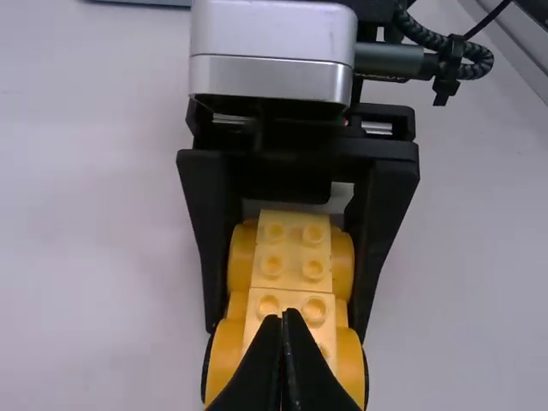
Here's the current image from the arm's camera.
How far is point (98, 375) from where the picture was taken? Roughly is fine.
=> 14 centimeters
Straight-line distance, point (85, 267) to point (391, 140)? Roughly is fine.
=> 16 centimeters
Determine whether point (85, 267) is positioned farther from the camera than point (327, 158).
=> yes
